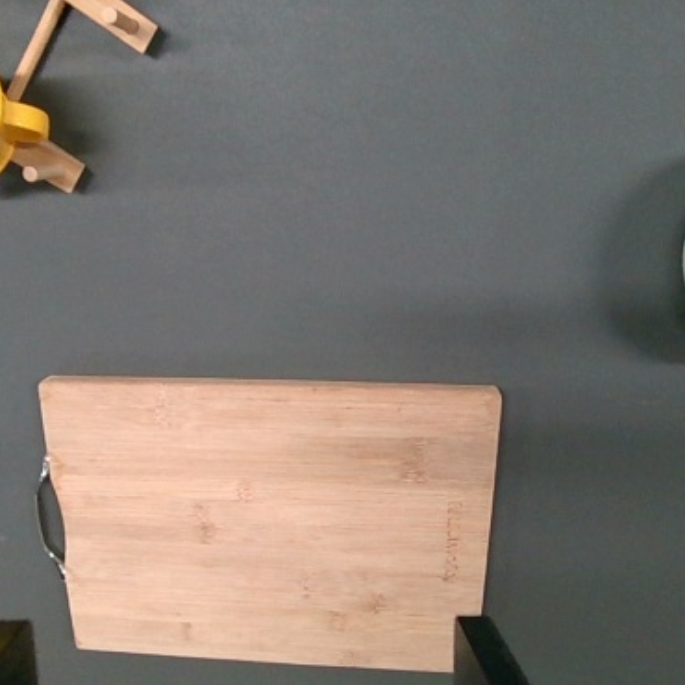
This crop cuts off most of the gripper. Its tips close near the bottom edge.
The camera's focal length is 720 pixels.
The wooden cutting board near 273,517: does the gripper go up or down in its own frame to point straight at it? down
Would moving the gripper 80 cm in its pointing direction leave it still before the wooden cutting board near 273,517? nope
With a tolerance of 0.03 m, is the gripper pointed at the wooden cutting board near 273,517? nope
